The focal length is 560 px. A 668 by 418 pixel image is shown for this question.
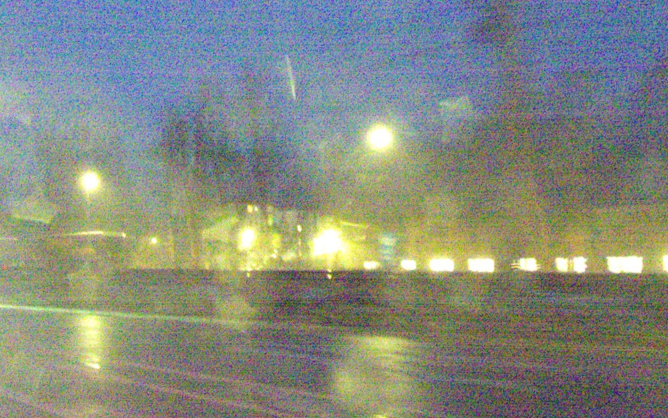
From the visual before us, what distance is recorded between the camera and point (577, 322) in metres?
10.6

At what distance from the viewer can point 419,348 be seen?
35.4 ft

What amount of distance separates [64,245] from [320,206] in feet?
92.1

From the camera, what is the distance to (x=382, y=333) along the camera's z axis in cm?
1122

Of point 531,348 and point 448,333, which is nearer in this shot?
point 531,348

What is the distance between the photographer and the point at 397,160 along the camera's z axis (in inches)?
1973

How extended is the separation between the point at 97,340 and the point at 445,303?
7.38 meters

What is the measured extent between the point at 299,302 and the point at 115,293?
27.3 ft

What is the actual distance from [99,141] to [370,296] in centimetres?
6663

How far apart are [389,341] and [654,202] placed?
189 ft

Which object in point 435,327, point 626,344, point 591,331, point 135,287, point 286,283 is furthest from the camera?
point 135,287

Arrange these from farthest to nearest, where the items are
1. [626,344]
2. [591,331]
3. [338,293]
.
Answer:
[338,293] → [591,331] → [626,344]

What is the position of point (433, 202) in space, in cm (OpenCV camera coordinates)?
(848, -51, 5009)

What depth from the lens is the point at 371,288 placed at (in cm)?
1614

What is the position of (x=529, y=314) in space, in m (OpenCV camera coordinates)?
(3.79, 2.01, 11.40)

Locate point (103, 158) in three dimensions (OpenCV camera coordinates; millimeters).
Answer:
(-28893, -6177, 68418)

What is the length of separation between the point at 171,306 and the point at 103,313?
2.20m

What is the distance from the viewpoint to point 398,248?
115 feet

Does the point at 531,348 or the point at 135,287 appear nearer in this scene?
the point at 531,348

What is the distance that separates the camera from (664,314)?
10.7 m

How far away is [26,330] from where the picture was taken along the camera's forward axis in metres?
12.2

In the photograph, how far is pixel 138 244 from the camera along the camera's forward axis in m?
64.1

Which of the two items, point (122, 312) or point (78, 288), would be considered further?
point (78, 288)
